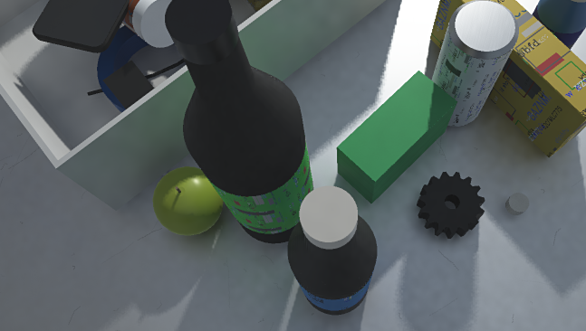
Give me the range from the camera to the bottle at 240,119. approx. 31.4 centimeters
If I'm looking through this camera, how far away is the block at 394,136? approx. 47.8 centimeters
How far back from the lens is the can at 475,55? approx. 42.5 centimeters
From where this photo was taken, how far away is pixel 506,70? approx. 49.9 centimeters
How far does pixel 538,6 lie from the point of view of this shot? approx. 50.3 centimeters
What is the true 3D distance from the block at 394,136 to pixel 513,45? approx. 11.7 centimeters
